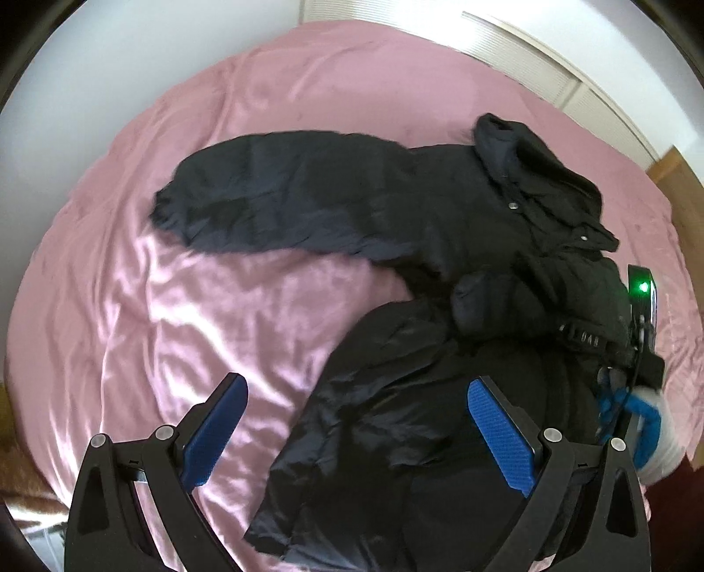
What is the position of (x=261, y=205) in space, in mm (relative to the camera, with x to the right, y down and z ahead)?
(-105, -105, 276)

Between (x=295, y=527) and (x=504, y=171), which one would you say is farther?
(x=504, y=171)

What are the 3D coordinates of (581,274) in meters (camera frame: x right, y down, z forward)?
(0.358, -0.040, 0.321)

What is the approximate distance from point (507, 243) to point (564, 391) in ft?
0.731

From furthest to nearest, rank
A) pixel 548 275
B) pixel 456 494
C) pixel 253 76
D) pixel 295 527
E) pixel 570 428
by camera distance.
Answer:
pixel 253 76 > pixel 548 275 > pixel 570 428 > pixel 456 494 > pixel 295 527

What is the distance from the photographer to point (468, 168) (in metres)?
0.368

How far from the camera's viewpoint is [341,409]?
22.1 cm

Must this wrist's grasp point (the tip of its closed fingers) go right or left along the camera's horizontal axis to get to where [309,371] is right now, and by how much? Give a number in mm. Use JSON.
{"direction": "left", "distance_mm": 47}

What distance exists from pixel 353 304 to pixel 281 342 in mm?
87

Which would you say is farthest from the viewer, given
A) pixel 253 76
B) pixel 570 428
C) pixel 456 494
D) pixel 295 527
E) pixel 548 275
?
pixel 253 76

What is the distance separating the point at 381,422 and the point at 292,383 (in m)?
0.097

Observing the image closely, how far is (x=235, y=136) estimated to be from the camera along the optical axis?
34.0cm

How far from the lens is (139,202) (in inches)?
10.81

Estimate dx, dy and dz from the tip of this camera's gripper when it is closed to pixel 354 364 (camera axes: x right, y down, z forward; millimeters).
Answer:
(-1, 22, 104)

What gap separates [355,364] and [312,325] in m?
0.070

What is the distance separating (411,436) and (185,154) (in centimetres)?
47.5

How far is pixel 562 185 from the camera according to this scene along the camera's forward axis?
1.444 feet

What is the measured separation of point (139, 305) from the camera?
0.826ft

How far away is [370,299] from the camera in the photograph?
303 mm

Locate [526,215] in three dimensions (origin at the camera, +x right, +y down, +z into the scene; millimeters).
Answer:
(284, -140, 374)

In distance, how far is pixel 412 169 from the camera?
34.2 centimetres

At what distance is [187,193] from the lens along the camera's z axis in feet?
0.828

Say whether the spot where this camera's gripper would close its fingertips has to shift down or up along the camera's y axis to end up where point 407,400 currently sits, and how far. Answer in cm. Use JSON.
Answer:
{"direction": "down", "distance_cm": 5.7}

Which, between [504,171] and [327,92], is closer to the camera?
[504,171]

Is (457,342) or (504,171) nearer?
(457,342)

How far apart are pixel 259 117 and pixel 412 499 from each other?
56.7 cm

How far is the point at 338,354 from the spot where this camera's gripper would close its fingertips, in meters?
0.113
